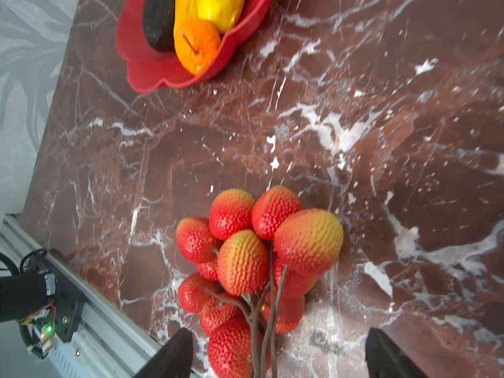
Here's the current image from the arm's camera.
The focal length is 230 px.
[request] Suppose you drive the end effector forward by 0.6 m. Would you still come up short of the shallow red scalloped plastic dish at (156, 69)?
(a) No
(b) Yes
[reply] (a) No
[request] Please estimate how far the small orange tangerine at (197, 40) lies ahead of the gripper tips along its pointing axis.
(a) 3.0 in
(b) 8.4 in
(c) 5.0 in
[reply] (b) 8.4 in
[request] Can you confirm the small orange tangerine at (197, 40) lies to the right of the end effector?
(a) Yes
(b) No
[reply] (b) No
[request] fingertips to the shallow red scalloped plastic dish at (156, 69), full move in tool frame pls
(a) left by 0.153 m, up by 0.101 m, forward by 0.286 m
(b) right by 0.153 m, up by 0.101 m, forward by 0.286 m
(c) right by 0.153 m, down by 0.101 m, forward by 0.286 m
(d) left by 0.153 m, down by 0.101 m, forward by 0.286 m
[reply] (a) left by 0.153 m, up by 0.101 m, forward by 0.286 m
